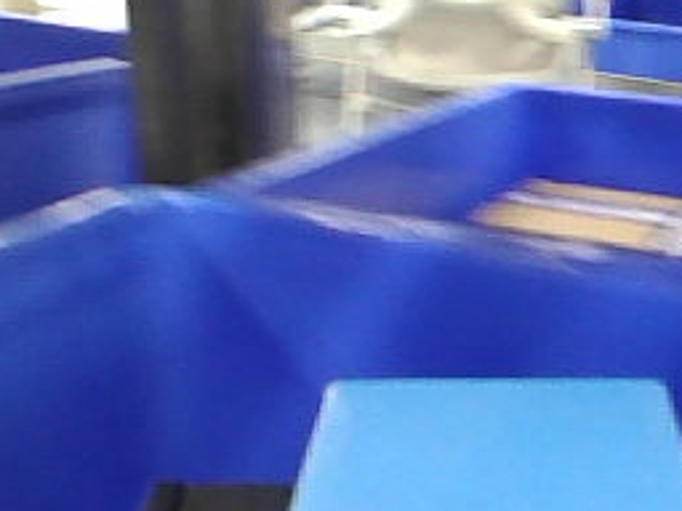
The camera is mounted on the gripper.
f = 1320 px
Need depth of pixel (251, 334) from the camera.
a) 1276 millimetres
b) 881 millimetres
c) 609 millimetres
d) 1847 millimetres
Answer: c)
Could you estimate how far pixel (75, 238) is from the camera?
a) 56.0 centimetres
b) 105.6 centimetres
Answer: a)
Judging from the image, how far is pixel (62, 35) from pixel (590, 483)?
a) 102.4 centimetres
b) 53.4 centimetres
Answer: a)
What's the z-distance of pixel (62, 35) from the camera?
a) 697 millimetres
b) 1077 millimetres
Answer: b)
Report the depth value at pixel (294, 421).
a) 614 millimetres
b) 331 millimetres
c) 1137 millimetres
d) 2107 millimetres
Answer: a)
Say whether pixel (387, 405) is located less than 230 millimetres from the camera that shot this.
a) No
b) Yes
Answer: b)
